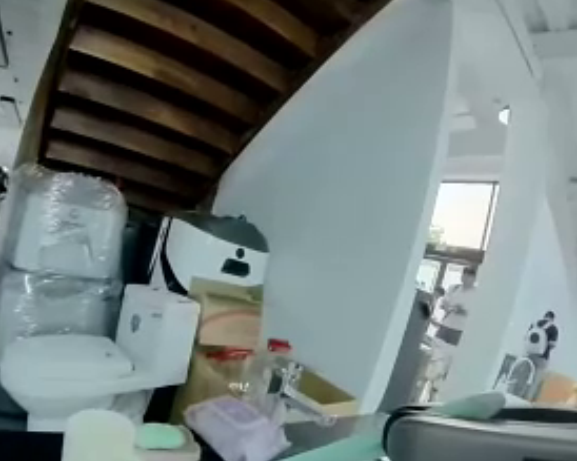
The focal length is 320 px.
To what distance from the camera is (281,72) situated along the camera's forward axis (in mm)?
2024

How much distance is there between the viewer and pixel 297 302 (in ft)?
5.277

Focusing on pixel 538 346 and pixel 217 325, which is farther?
pixel 538 346

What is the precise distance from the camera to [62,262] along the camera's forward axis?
114.5cm

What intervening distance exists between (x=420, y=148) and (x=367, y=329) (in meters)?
0.811

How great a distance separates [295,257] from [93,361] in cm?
111.2

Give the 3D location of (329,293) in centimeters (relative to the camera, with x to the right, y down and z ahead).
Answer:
(19.8, 29.2, 149.4)

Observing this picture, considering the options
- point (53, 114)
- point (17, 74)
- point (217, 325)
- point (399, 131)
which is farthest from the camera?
point (17, 74)

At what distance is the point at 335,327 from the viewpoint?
1.411 meters

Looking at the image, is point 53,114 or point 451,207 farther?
point 451,207

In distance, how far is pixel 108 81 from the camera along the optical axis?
5.862ft

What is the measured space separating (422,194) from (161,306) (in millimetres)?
1123

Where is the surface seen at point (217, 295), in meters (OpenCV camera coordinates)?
(-0.297, 0.268, 1.301)

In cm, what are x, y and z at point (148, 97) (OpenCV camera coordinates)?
(-84.8, -88.1, 194.6)

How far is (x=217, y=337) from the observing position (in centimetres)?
123.8

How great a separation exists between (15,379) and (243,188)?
176.6 cm

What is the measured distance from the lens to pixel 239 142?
2.324 m

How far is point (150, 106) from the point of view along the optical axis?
1.959 m

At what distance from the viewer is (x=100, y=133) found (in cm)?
196.4

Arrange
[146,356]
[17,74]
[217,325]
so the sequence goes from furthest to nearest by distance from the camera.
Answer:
[17,74], [217,325], [146,356]

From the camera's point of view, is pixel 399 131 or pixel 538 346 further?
pixel 538 346

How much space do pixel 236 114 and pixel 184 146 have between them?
50.3 cm

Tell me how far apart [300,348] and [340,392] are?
323mm
